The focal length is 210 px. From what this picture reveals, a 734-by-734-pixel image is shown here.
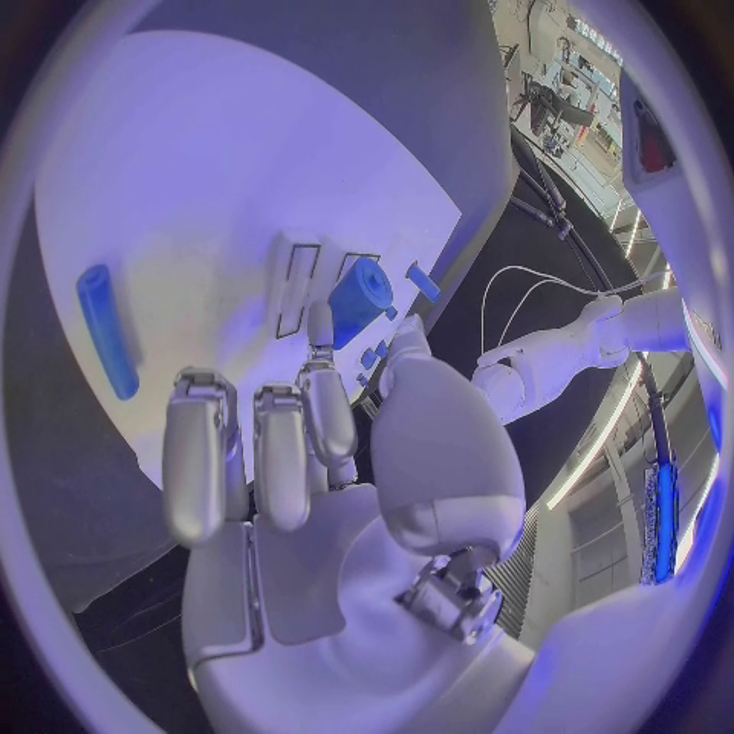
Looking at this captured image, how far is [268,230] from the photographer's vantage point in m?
0.09

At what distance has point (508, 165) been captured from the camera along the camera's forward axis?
27.4cm

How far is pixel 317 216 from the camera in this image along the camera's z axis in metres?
0.11

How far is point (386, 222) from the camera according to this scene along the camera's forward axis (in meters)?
0.15

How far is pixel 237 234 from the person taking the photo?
0.08 m

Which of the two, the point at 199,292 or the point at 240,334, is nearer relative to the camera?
the point at 199,292

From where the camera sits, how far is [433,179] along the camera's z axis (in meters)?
0.16

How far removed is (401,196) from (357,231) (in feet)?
0.16

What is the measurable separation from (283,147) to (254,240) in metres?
0.04

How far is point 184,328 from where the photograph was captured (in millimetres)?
82

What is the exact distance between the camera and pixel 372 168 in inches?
4.29

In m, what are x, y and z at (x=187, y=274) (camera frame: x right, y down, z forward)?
(-0.077, -0.033, 0.069)

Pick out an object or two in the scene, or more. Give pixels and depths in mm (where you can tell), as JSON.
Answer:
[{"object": "board", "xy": [231, 170], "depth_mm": 59}, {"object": "blue rod", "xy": [109, 328]}, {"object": "cylinder", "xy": [361, 298]}]

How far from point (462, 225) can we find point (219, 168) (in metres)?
0.35

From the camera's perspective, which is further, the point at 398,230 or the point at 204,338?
the point at 398,230

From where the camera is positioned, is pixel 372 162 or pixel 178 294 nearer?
pixel 178 294

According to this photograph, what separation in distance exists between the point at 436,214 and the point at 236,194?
21.2 cm

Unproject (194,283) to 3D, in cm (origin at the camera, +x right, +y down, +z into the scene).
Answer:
(-7.7, -3.1, 7.5)
